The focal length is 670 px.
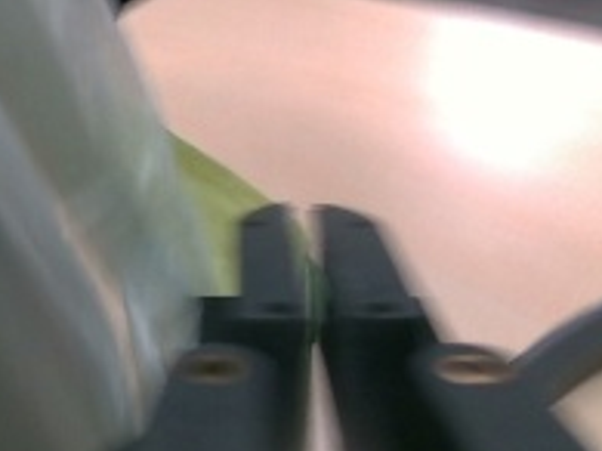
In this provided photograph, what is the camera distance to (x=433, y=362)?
0.072 meters

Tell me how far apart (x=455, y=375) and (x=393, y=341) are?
0.038 feet

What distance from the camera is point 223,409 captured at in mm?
64

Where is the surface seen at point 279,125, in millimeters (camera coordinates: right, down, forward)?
(-14, -61, 407)

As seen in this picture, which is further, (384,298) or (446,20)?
(446,20)

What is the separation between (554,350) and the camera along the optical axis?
0.249m

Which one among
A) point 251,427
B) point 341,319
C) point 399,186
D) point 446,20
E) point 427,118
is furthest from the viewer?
point 446,20

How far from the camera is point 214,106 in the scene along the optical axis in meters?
0.436

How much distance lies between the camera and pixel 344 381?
0.269ft

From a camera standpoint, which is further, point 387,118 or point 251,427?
point 387,118

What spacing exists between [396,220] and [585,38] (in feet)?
0.603

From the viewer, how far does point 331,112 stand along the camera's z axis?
0.407 metres

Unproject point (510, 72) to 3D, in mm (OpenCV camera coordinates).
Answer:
(121, -89, 401)

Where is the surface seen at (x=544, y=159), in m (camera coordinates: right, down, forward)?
(0.120, -0.033, 0.342)

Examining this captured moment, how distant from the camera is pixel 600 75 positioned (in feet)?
1.257

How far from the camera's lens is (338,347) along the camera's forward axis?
0.271 ft

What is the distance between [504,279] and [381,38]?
0.224 metres

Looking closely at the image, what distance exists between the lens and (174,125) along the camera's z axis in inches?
16.87

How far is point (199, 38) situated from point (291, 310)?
460mm

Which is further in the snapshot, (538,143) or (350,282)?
(538,143)

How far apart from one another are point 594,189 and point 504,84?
99mm

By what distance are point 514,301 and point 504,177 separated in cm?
7.8

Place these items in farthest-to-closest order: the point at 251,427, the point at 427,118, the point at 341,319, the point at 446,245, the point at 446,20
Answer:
the point at 446,20, the point at 427,118, the point at 446,245, the point at 341,319, the point at 251,427
